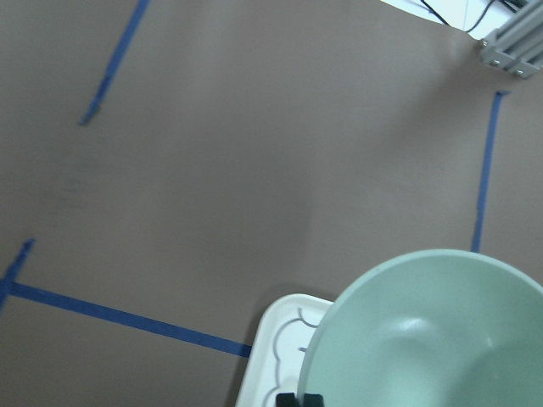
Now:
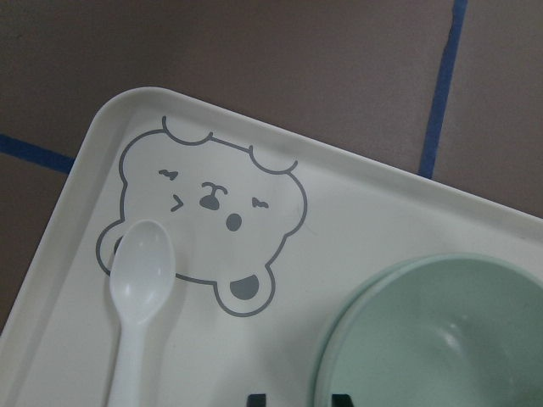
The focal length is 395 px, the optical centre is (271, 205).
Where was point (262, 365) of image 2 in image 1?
out of view
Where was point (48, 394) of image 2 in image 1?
out of view
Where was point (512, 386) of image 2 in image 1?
out of view
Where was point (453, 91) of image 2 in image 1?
out of view
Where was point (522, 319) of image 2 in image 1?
out of view
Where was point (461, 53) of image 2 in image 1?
out of view
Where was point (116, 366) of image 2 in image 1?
out of view
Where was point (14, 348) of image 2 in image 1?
out of view
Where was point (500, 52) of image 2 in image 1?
out of view
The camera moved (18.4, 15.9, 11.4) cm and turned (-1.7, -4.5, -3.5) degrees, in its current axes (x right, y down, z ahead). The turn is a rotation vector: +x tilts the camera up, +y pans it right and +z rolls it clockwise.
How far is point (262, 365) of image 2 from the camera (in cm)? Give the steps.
Match in image 1: out of view, so can't triangulate
Estimated depth ≈ 22.0 cm
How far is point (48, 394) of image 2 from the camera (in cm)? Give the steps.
Match in image 1: out of view, so can't triangulate
Estimated depth ≈ 20.3 cm
